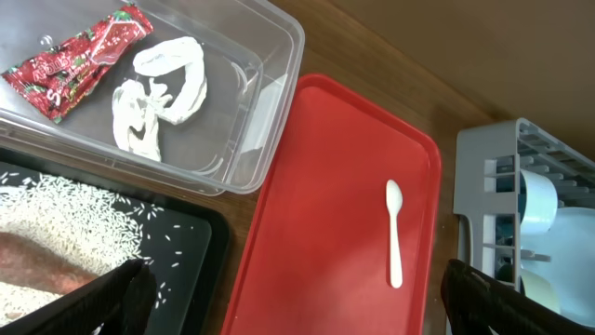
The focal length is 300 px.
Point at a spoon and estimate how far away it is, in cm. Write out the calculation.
Pixel: (393, 191)
Opposite edges: (394, 181), (394, 288)
Apparent size = 288 - 181 = 107 px
Actual size: about 15.6 cm
Distance = focal length * actual size / apparent size = 300 * 15.6 / 107 = 43.7 cm
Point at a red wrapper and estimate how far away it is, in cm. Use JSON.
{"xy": [57, 77], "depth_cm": 27.4}
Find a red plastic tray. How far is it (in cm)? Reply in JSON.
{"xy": [312, 288], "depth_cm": 38.1}
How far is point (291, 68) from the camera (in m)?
0.295
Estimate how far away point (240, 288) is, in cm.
33.7
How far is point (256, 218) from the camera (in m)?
0.355
